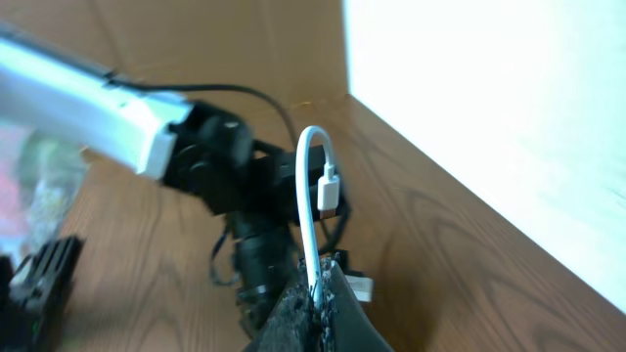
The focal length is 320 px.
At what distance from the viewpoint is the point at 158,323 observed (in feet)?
1.519

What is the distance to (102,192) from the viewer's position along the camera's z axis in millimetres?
770

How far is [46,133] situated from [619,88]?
0.526 m

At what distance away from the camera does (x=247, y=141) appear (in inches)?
11.28

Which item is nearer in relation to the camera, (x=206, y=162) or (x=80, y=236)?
(x=206, y=162)

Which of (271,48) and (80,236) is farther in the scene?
(271,48)

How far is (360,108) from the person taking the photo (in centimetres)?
94.9

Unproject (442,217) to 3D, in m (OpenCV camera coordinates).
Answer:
(0.232, 0.075, 0.555)

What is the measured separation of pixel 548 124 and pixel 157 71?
864 mm

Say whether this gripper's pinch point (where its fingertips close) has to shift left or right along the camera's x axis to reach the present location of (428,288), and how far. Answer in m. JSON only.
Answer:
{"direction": "right", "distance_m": 0.169}

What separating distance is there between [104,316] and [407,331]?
44.9 centimetres

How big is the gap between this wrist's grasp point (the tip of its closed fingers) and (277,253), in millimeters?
208

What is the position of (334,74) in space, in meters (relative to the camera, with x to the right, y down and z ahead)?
(0.076, -0.315, 1.002)

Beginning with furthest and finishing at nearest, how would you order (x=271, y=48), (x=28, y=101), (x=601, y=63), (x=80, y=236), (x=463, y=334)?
(x=271, y=48), (x=80, y=236), (x=463, y=334), (x=601, y=63), (x=28, y=101)

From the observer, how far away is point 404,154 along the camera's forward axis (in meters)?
0.727

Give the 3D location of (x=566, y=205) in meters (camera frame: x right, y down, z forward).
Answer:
(0.343, 0.042, 0.420)

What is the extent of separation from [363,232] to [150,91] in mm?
408

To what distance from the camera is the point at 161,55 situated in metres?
0.826

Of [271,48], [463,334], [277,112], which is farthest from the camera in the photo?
[277,112]

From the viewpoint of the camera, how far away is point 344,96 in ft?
3.386

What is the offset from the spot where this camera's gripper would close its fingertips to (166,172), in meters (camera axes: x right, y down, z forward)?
(-0.109, -0.036, 0.147)

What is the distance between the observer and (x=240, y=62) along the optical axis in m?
0.895

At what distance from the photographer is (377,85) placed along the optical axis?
848 mm

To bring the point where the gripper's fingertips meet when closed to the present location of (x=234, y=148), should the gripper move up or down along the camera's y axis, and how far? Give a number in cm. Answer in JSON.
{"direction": "up", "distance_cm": 5.7}

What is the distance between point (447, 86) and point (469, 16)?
0.415 ft

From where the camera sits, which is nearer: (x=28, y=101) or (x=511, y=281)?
(x=28, y=101)

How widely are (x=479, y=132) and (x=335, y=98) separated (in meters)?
0.568
